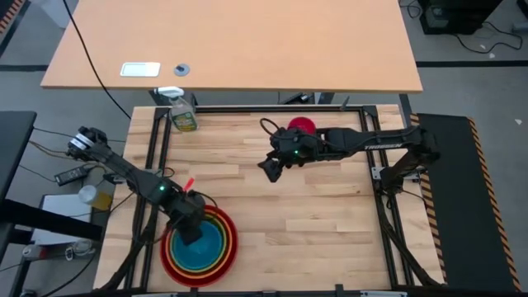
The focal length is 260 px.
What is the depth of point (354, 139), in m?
0.638
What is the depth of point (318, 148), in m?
0.642
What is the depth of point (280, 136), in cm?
71.3
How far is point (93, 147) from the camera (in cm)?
65.8
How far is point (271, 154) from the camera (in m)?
0.831
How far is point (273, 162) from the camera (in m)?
0.703
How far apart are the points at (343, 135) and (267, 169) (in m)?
0.210
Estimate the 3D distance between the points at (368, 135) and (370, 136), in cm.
0.4
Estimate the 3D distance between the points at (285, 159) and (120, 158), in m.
0.429
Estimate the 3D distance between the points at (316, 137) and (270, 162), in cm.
14.0
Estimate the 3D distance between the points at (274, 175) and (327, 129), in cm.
18.0
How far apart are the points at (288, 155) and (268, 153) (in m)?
0.126
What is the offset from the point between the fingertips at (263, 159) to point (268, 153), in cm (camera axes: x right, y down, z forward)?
1.6, -1.8, 1.4
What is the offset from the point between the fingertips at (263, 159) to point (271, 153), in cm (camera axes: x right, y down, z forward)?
2.6, -1.8, 0.7
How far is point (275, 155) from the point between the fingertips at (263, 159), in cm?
3.9
